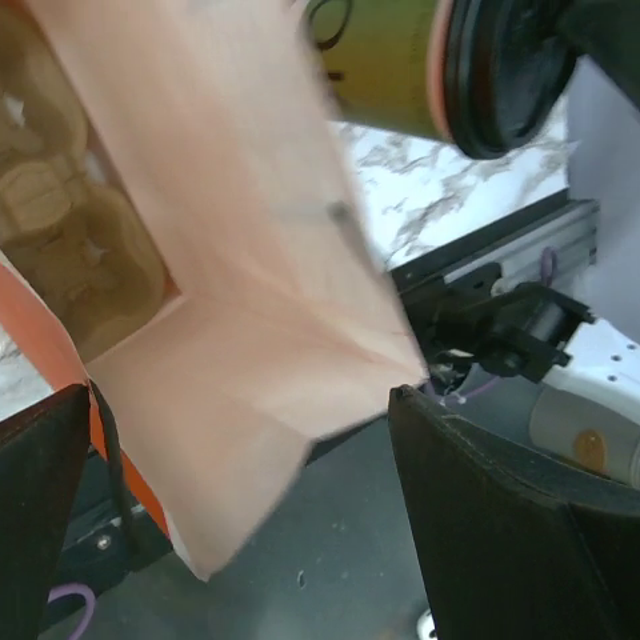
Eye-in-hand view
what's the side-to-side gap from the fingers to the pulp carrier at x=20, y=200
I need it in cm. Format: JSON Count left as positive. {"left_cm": 13.5}
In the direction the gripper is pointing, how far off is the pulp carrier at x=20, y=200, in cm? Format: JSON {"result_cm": 16.9}
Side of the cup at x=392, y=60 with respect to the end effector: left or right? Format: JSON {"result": "right"}
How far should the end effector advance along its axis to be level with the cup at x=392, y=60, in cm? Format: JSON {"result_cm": 14.0}
